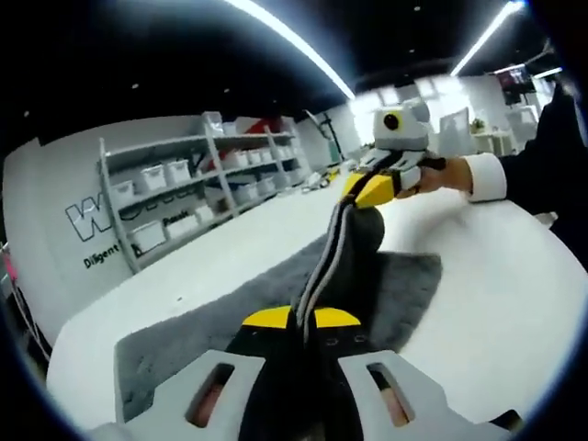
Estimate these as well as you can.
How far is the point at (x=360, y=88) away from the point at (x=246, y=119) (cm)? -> Close to 358.9 cm.
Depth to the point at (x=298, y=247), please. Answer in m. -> Depth: 0.376 m.
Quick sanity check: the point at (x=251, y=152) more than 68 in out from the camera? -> yes
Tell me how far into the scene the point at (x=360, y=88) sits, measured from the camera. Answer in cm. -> It's roughly 476.6 cm from the lens.
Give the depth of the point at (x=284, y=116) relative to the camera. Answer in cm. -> Approximately 515.4 cm.
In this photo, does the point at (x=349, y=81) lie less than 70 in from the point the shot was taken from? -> no
